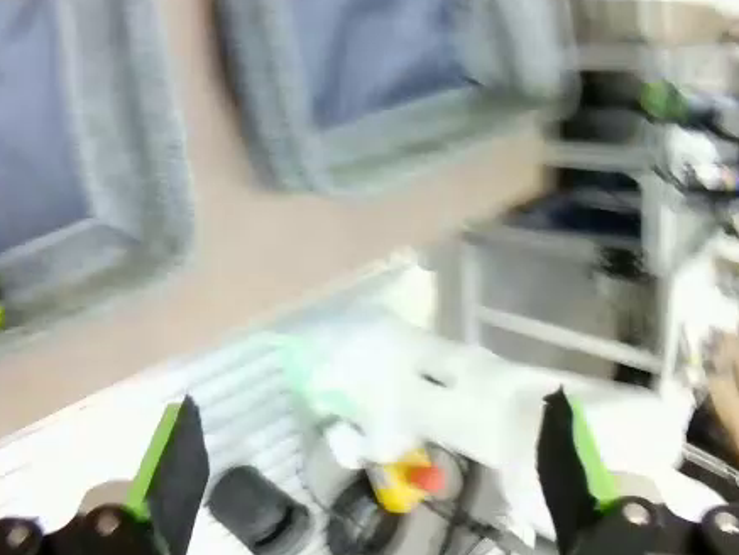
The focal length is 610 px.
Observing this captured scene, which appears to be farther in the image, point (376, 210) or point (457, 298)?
point (457, 298)

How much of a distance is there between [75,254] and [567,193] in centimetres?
191.1

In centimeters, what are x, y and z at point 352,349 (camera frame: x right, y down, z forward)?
(-1.9, 8.2, 69.8)

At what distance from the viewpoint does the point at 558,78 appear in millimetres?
539

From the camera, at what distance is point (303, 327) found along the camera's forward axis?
699 millimetres

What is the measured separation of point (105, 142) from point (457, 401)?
404 millimetres

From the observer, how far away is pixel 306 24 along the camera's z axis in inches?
17.23

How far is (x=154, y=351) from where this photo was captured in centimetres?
42.7

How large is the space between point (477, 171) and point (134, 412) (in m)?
0.432

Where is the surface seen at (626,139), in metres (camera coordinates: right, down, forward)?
(0.694, -0.364, 1.524)

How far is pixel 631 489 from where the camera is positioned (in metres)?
0.105

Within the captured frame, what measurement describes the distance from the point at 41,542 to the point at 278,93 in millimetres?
327

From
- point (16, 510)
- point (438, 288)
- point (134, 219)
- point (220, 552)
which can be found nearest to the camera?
point (134, 219)

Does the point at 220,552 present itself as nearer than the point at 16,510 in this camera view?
No

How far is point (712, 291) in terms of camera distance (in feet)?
5.711

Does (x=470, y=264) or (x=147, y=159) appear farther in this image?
(x=470, y=264)

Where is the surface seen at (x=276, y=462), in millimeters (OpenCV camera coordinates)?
(-112, 227, 722)

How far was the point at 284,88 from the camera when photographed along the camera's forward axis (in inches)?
14.31

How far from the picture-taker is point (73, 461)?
21.24 inches

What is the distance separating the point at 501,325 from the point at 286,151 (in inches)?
78.83

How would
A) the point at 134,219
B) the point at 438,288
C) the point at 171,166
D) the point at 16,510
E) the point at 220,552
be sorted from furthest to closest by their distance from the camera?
the point at 438,288 → the point at 220,552 → the point at 16,510 → the point at 134,219 → the point at 171,166

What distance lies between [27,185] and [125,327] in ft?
0.408

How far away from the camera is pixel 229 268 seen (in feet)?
1.490
